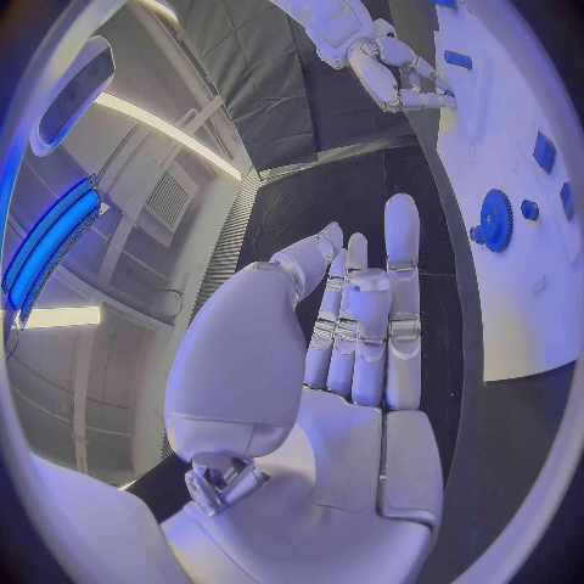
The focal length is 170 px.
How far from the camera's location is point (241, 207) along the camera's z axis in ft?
4.452

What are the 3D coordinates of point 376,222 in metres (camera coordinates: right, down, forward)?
(0.407, -0.284, 0.743)

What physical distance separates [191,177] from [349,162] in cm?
184.2

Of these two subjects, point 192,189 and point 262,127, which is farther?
point 192,189

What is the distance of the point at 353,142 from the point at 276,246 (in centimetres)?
80.0

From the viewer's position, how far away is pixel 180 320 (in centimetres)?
122.7

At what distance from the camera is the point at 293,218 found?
0.997 meters

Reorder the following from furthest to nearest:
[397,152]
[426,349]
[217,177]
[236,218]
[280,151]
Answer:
[217,177]
[236,218]
[280,151]
[397,152]
[426,349]

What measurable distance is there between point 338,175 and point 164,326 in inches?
68.68

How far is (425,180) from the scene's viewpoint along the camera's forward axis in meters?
0.673

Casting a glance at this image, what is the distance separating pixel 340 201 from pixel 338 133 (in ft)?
1.461

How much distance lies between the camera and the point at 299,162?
1.122m

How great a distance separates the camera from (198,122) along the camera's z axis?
1.279 m

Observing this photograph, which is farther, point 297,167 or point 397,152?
point 297,167

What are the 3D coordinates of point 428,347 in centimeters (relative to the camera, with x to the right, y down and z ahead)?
(53.6, 17.6, 52.2)

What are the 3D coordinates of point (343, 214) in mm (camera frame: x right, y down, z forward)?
(263, -340, 841)

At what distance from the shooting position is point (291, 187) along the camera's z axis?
44.00 inches

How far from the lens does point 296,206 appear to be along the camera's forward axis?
3.361 ft

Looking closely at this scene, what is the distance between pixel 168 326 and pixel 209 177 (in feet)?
5.334

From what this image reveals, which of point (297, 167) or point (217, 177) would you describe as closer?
point (297, 167)

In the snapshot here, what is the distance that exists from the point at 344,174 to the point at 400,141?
1.538ft

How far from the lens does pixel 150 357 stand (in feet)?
4.001

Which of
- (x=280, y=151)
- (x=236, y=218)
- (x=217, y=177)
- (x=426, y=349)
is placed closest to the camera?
(x=426, y=349)
